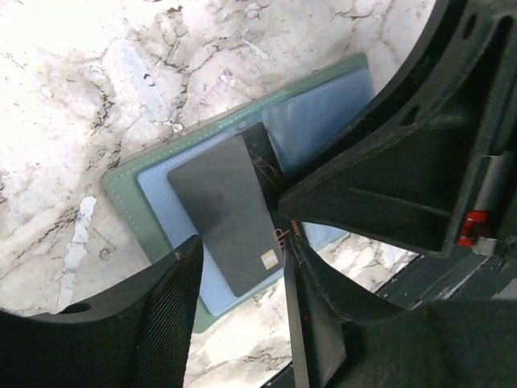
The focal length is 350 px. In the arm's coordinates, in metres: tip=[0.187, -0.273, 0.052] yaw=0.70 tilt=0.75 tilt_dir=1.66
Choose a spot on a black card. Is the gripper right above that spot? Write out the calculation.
Black card: at (215, 182)
Going straight down, the gripper lands at: (212, 217)
Error right in the image ≈ 0.001 m
Error up in the image ≈ 0.019 m
Image right, in the arm's axes = (cos(yaw), sin(yaw)) = (cos(0.70), sin(0.70)) = (0.765, 0.644)
Image up, in the arm's axes = (-sin(yaw), cos(yaw)) = (-0.644, 0.765)
Move = error right × image right + error up × image up = 0.001 × (0.765, 0.644) + 0.019 × (-0.644, 0.765) = (-0.011, 0.015) m
Goal = tip + move = (0.187, -0.273) + (-0.011, 0.015) = (0.176, -0.258) m
Length of the move = √((-0.011)² + 0.015²) = 0.019 m
Lined up (within 0.02 m)? 0.019 < 0.02, so yes
